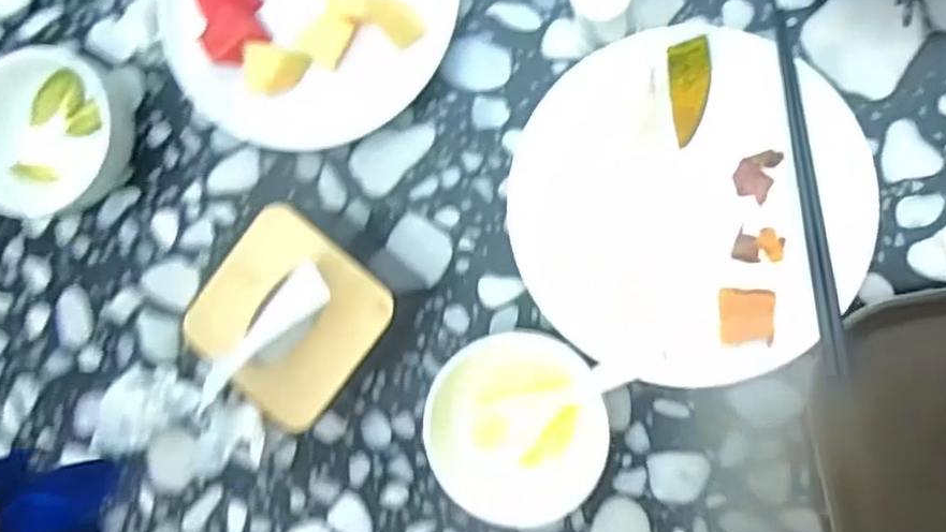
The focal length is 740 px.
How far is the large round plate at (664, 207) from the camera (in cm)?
48.2
